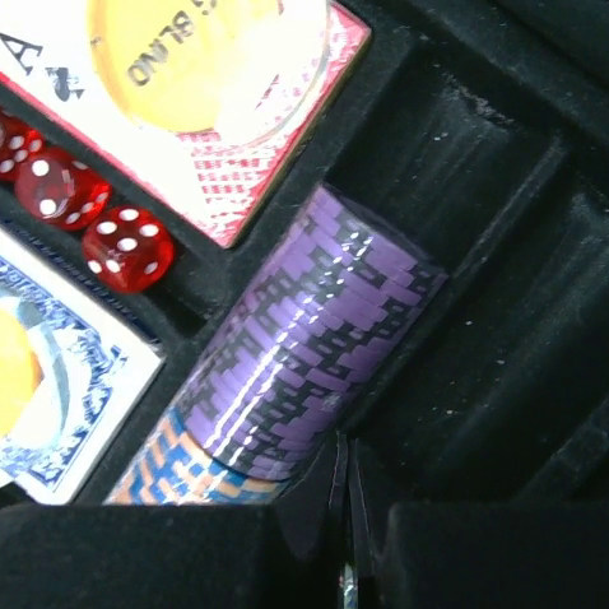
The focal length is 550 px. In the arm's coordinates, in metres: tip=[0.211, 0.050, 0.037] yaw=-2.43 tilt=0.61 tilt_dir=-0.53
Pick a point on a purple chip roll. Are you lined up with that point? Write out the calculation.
Purple chip roll: at (317, 343)
Where the gripper would land if lowered vertically: (358, 428)
Offset right in the image ≈ -0.004 m
Offset up in the image ≈ 0.032 m
Image right, in the arm's axes = (cos(yaw), sin(yaw)) = (cos(-2.43), sin(-2.43)) = (-0.757, -0.653)
Image up, in the arm's axes = (-sin(yaw), cos(yaw)) = (0.653, -0.757)
Move = offset right · image right + offset up · image up = -0.004 · (-0.757, -0.653) + 0.032 · (0.653, -0.757) = (0.024, -0.022) m
Target = tip + move = (0.211, 0.050) + (0.024, -0.022) = (0.235, 0.028) m
Length of the move = √(0.024² + (-0.022)²) = 0.033 m
Lined up (within 0.02 m)? 0.033 ≥ 0.02, so no
